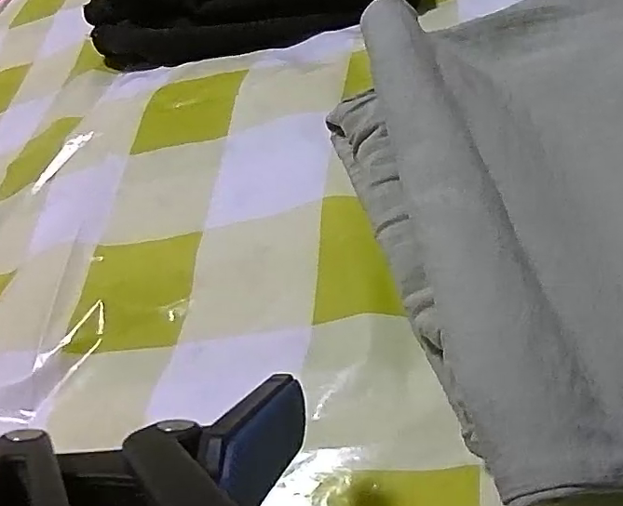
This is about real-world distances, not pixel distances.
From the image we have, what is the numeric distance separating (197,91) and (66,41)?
0.683 ft

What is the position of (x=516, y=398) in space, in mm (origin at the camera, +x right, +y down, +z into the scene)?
(42, 31, 138)

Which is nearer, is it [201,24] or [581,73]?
[581,73]

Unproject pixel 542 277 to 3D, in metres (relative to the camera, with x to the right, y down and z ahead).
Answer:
(0.058, 0.007, 0.170)

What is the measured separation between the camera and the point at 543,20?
0.260 meters

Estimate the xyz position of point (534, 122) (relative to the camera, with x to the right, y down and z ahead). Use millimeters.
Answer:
(74, -44, 223)

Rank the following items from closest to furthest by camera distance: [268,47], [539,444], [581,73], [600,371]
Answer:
1. [539,444]
2. [600,371]
3. [581,73]
4. [268,47]

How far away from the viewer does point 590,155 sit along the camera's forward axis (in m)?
0.209

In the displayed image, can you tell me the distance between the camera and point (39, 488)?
8.2cm

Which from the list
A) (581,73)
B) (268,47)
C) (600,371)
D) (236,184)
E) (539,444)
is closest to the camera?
(539,444)

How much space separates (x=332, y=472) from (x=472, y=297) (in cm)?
6.8

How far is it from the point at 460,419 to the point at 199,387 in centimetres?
9.2

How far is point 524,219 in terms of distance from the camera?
0.185 meters

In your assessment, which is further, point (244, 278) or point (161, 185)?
point (161, 185)

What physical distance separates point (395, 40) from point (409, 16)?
0.018 metres

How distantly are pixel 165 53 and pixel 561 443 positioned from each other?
33.5cm

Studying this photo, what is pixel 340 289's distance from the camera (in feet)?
0.770

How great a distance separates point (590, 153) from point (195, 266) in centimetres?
15.2

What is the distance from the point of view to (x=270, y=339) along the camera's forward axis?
23.2 centimetres

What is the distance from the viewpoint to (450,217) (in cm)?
17.7

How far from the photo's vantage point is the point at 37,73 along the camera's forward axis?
0.479 m

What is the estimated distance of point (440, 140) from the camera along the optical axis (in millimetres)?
198
